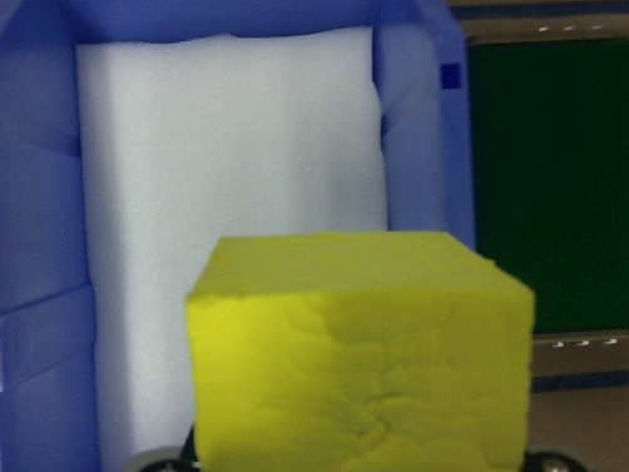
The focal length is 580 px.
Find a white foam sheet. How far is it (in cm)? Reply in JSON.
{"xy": [217, 135], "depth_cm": 32.8}
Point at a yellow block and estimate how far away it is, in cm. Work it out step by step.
Location: (361, 358)
Endpoints: (194, 367), (528, 367)
Apparent size = 528 - 194 = 334 px
Physical size ≈ 5.5 cm
Depth = focal length * physical size / apparent size = 580 * 5.5 / 334 = 9.6 cm
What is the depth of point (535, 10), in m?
0.368
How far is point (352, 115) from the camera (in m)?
0.329
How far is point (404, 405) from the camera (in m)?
0.096
